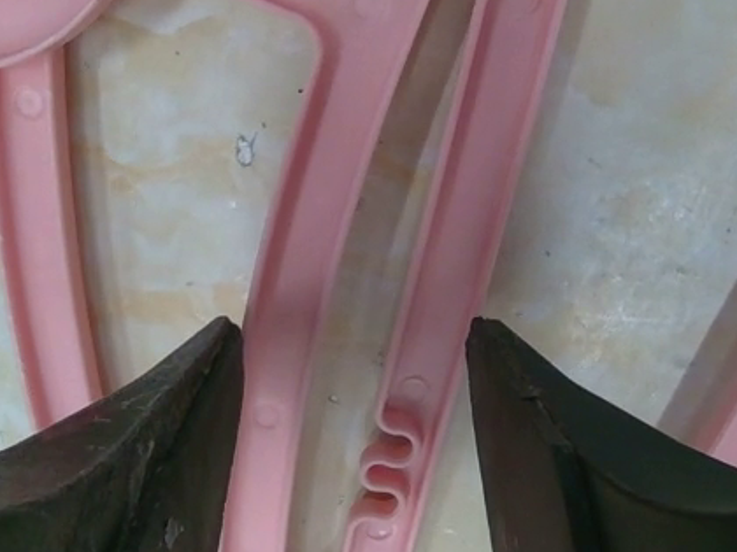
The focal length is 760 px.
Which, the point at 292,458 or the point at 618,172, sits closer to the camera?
the point at 618,172

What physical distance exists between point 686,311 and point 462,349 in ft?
0.15

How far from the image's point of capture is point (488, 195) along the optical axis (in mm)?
148

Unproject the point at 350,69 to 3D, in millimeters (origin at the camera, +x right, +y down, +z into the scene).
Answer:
(-4, -40, 143)

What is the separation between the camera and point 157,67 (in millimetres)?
150

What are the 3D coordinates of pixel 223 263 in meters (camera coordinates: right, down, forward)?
(-0.031, -0.003, 0.163)

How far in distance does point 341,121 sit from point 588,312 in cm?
6.4

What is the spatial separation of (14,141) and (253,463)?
3.37 inches

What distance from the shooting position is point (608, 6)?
0.449ft

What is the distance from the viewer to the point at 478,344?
0.14 metres

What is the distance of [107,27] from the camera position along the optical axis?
14.9 cm

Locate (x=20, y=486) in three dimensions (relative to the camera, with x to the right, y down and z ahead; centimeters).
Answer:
(-3.2, 1.9, 7.1)

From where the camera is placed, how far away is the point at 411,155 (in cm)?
15.0

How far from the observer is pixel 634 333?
157mm

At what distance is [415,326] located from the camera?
15.9cm

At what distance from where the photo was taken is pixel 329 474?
176mm

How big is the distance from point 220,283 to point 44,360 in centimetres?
4.4

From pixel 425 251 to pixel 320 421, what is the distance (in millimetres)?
47

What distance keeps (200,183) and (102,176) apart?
0.070 ft

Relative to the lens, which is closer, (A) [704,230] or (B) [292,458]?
(A) [704,230]
